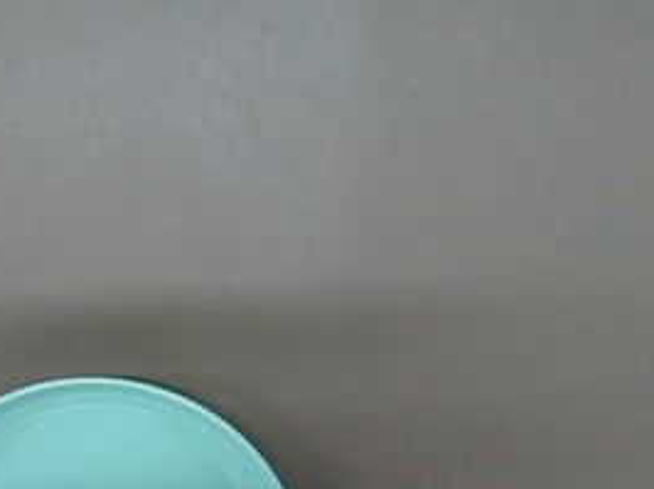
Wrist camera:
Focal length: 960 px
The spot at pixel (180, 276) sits 44 cm from the camera.
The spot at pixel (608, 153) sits 47 cm from the camera.
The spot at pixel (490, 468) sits 47 cm from the camera.
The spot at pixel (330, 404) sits 46 cm from the camera.
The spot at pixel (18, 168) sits 43 cm from the camera.
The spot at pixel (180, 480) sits 44 cm from the camera.
